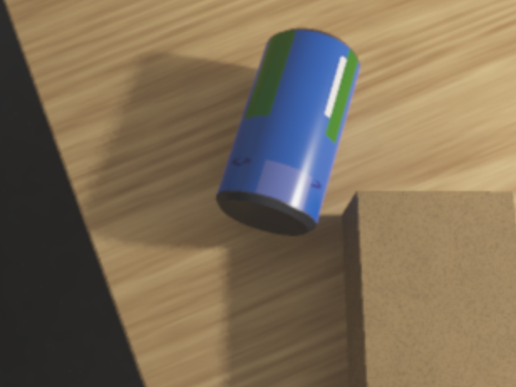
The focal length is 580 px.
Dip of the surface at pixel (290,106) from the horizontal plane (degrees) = 5
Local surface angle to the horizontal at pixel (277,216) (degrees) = 89
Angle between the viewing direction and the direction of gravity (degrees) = 18
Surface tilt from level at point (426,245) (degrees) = 0
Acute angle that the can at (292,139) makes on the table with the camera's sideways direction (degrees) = 74
